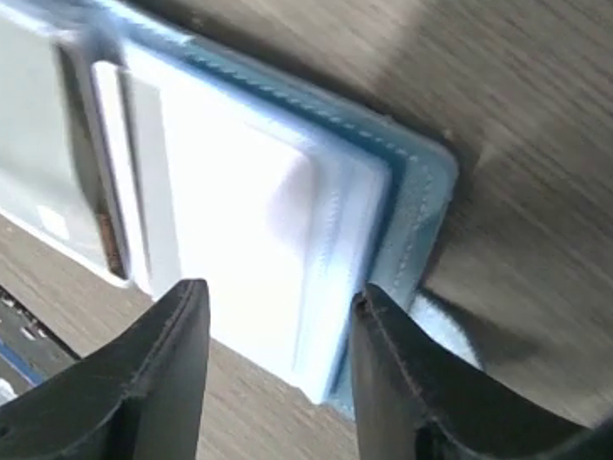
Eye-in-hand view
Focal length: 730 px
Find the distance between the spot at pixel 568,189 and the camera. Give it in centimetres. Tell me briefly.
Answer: The depth of the spot at pixel 568,189 is 12.2 cm.
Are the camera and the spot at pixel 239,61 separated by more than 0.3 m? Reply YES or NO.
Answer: NO.
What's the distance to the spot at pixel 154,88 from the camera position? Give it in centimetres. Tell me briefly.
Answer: The distance between the lens and the spot at pixel 154,88 is 14.8 cm.
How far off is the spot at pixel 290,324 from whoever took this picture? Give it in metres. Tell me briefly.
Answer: The spot at pixel 290,324 sits 0.182 m from the camera.
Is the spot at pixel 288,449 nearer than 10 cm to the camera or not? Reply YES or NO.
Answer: NO.
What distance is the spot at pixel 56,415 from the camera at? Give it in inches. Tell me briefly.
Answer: From the lens, the spot at pixel 56,415 is about 3.1 in away.
